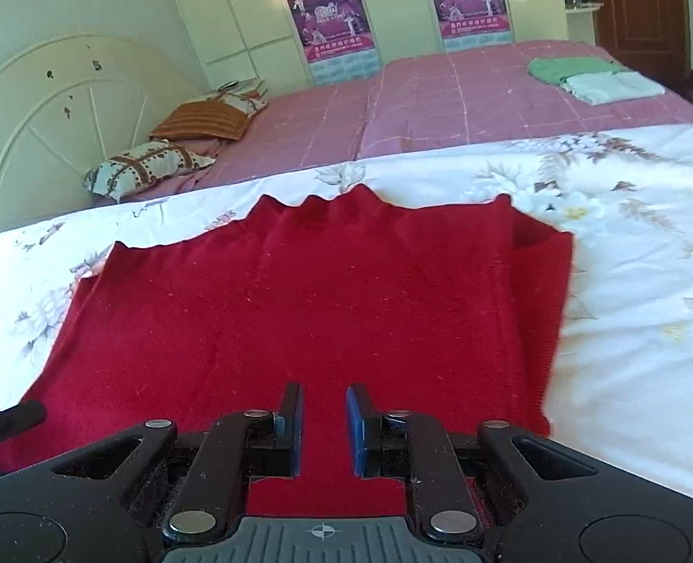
floral bedsheet in frame: true
dark red knit garment in view: true
white headboard (x, y): (44, 126)
